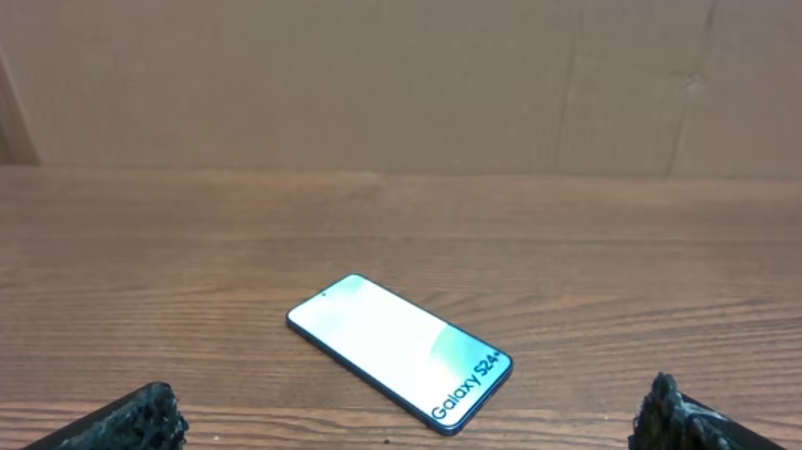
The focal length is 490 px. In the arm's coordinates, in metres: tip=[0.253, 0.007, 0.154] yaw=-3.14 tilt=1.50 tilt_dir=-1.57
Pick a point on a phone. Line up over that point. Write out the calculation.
Phone: pixel (421, 359)
Spot straight below the gripper: below the picture
Offset right in the picture ≈ 0.006 m
Offset up in the picture ≈ 0.178 m
Picture right, in the arm's axes = (cos(yaw), sin(yaw)) = (cos(-3.14), sin(-3.14)) = (-1.000, -0.002)
Picture up, in the arm's axes = (-sin(yaw), cos(yaw)) = (0.002, -1.000)
Move = offset right * picture right + offset up * picture up = 0.006 * (-1.000, -0.002) + 0.178 * (0.002, -1.000) = (-0.006, -0.178) m
Goal = tip + move = (0.253, 0.007) + (-0.006, -0.178) = (0.247, -0.171) m
Length of the move = sqrt((-0.006)^2 + (-0.178)^2) = 0.178 m
Lined up before the move (within 0.02 m)? 0.178 >= 0.02, so no
